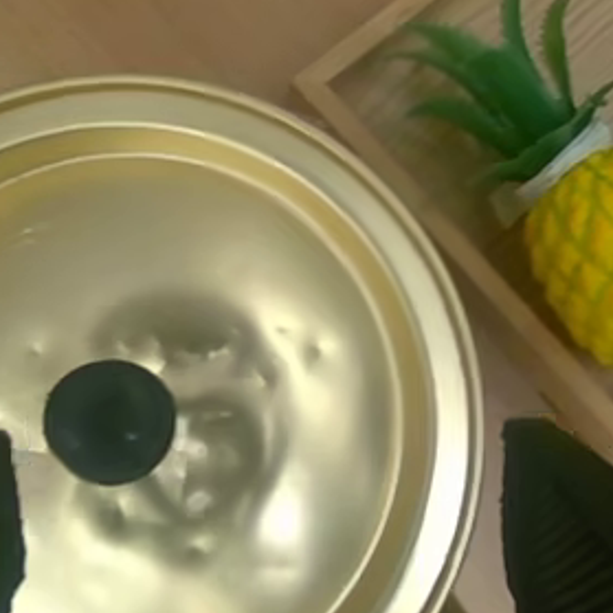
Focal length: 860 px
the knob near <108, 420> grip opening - 3 cm
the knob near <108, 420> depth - 17 cm
